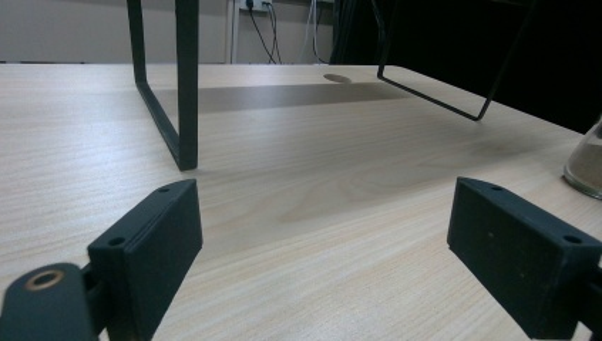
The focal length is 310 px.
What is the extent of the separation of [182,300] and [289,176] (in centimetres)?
14.9

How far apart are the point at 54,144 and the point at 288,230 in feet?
0.72

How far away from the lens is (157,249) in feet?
0.24

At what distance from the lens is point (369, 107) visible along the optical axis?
1.701ft

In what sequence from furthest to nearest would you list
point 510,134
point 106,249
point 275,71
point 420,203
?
point 275,71, point 510,134, point 420,203, point 106,249

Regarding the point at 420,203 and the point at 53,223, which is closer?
the point at 53,223

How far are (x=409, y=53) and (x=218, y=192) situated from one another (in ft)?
4.23

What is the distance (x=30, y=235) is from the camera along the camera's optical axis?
18.2cm

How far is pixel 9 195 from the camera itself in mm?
207

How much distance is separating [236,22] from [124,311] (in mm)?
1566

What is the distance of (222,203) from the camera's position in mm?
238

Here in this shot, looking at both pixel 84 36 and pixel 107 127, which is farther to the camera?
pixel 84 36

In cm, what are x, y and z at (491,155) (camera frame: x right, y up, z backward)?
(26.2, 2.1, -42.3)

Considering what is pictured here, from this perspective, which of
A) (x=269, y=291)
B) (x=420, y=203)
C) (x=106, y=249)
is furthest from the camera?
(x=420, y=203)

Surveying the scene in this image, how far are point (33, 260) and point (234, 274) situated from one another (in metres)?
0.11

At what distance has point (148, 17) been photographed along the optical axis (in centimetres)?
128.7

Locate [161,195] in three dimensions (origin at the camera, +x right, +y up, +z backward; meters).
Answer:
(-0.038, -0.007, -0.085)

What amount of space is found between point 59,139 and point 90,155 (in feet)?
0.13

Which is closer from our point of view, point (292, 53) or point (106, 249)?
point (106, 249)

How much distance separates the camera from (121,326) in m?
0.07

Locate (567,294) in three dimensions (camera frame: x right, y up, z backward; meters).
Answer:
(0.057, -0.027, -0.066)

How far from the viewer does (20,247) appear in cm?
17.3

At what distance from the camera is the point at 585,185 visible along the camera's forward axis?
13.85 inches
